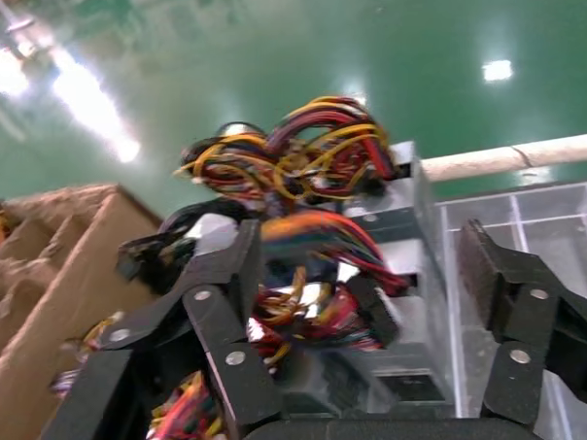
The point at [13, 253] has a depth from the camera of 532 millimeters.
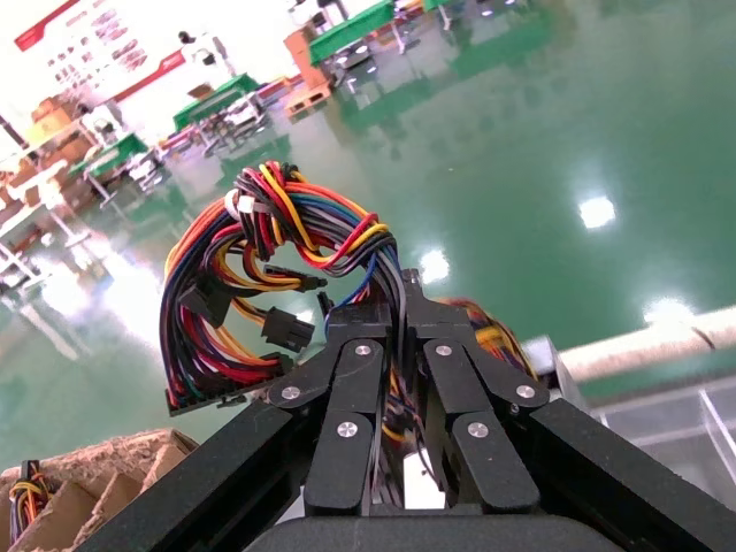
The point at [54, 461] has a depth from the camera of 494 millimeters.
